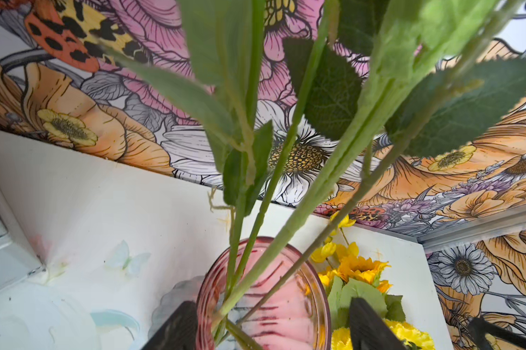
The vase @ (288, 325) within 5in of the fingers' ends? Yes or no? yes
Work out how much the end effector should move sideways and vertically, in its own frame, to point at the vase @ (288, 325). 0.4in right, then 3.2in down
